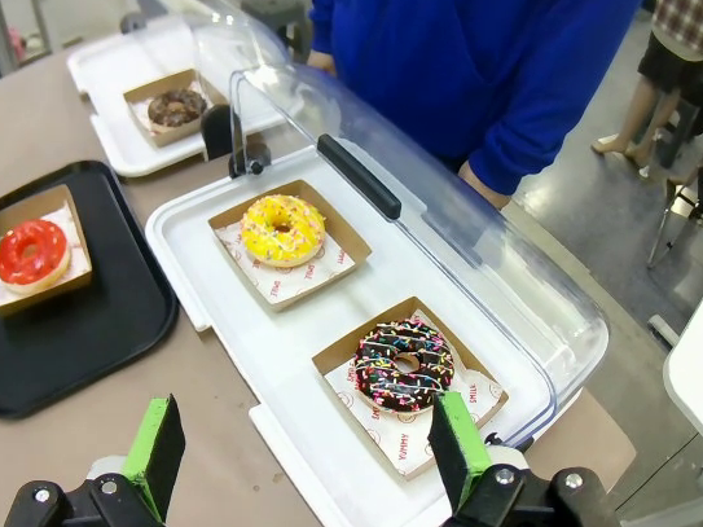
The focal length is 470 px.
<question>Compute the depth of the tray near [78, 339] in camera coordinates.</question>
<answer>44.1 cm</answer>
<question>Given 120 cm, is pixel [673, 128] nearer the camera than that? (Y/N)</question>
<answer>N</answer>
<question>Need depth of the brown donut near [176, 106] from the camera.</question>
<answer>65.2 cm</answer>
